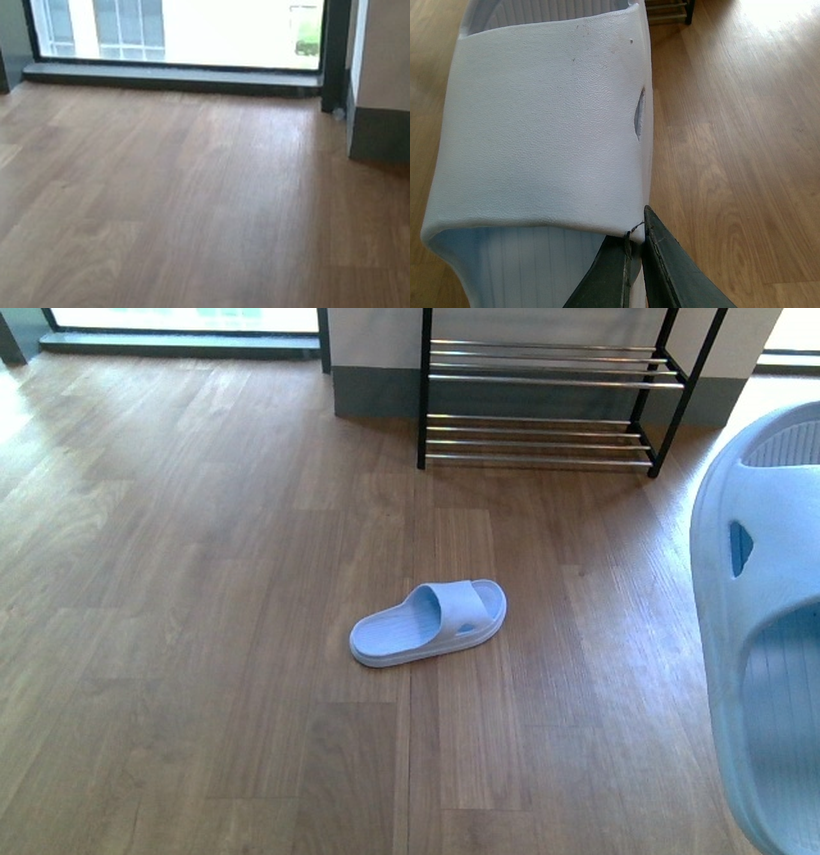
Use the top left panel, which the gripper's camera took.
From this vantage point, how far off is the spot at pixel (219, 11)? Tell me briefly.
Maybe 1.73 metres.

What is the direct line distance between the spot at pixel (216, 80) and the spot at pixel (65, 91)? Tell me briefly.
Roughly 0.39 metres.

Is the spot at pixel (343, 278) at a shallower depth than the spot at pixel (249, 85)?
Yep

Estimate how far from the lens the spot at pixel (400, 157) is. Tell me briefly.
Estimated at 1.24 metres.

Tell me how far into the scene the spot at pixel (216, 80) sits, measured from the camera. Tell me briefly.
Around 1.62 metres.

